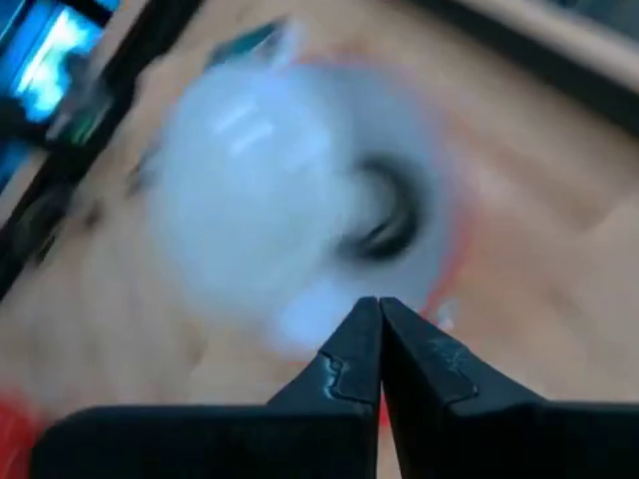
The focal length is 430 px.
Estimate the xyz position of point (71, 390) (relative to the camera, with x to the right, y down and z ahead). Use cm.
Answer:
(-27.4, 16.7, 48.7)

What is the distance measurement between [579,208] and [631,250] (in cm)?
3.4

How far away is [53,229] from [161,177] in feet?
0.719

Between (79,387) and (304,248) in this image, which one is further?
(79,387)

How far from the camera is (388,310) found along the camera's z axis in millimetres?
95

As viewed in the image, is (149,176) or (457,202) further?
(149,176)

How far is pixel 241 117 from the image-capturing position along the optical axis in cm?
41.6

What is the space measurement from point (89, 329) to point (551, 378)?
465mm

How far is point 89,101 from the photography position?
0.556 m

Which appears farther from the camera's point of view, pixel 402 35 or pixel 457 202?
pixel 402 35

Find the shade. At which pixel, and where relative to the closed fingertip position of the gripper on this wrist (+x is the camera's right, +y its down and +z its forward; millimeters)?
(292, 228), offset (-37, -28, 242)

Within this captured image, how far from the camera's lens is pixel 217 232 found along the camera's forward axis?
40.2cm

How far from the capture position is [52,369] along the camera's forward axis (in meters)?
0.520

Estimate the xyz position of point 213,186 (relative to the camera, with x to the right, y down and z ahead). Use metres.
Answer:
(-0.101, -0.050, 0.420)

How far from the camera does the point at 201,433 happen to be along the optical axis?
3.6 centimetres

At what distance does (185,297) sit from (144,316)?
0.206 ft

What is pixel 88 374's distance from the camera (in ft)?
1.552

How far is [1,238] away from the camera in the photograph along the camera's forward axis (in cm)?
58.5
